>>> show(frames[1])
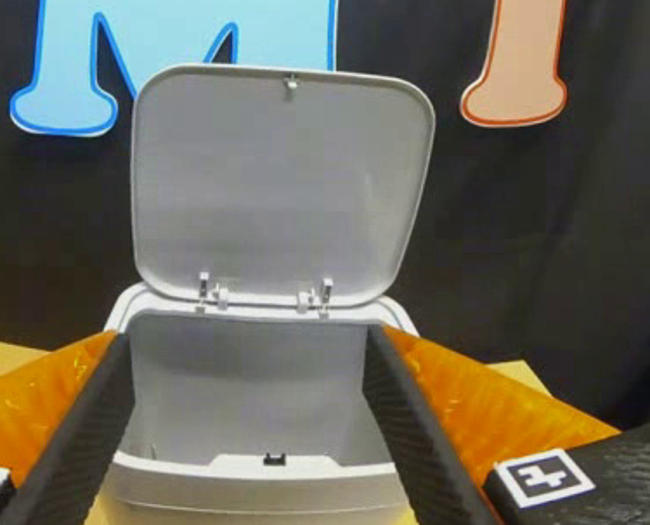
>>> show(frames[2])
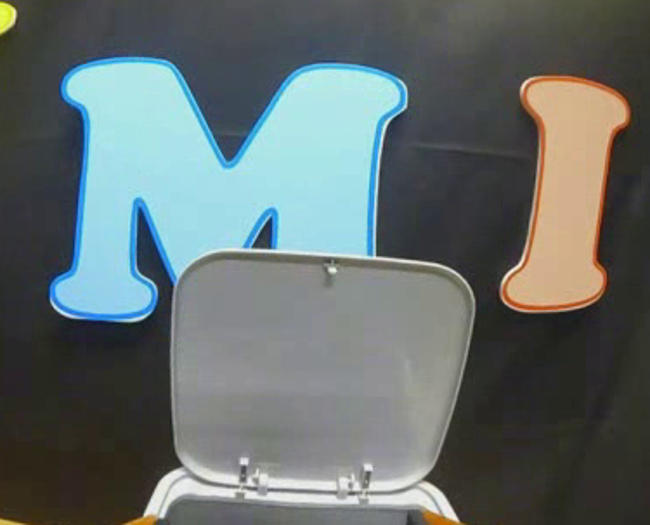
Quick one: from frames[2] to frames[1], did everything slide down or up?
up
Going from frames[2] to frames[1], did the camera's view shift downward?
yes
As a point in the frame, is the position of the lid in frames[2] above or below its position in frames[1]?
below
